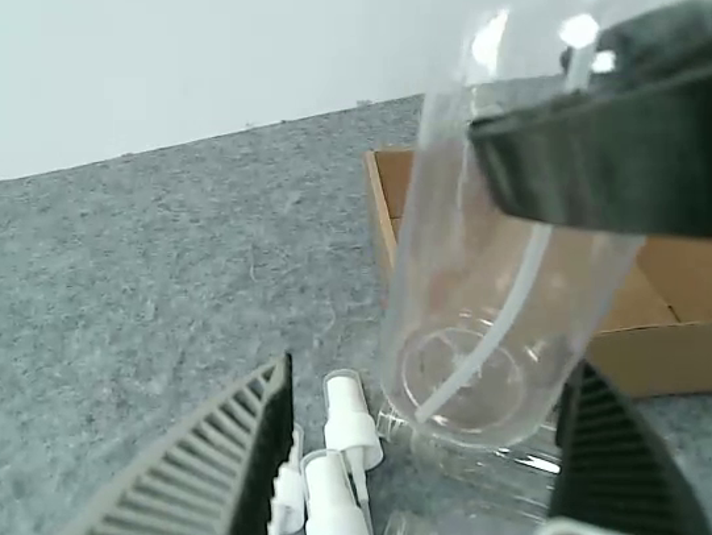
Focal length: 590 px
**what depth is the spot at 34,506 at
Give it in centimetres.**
23.3cm.

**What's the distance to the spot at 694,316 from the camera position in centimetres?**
27.1cm.

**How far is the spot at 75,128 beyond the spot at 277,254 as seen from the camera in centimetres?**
8.0cm.

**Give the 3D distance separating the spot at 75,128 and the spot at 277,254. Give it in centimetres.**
18.9cm.

